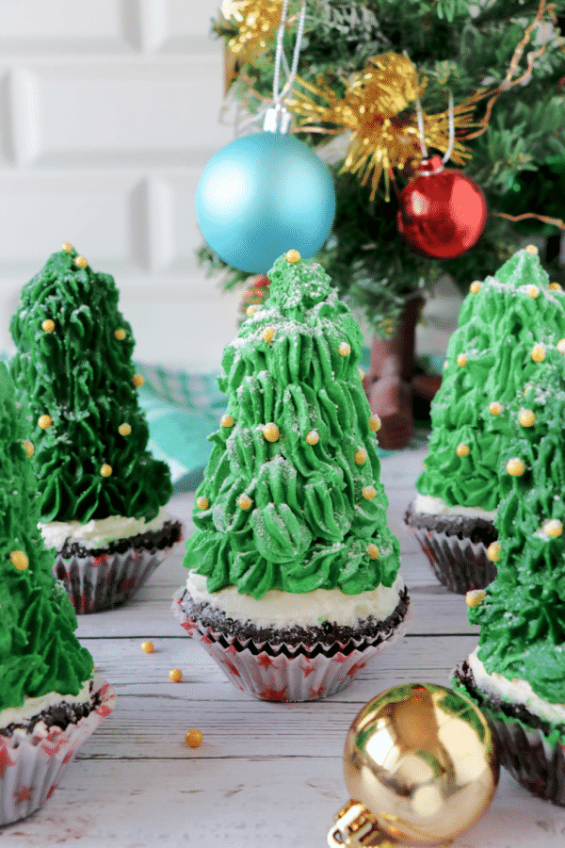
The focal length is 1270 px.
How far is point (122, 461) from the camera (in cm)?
43.8
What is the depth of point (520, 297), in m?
0.42
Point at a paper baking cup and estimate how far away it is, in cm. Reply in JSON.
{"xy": [284, 660], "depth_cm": 37.9}
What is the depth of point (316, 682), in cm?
39.1
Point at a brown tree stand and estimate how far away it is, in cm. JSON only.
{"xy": [394, 380], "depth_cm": 61.8}
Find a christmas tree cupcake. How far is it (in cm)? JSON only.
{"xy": [294, 503], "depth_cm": 37.7}
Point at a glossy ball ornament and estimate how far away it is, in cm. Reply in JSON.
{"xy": [264, 200], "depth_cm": 44.2}
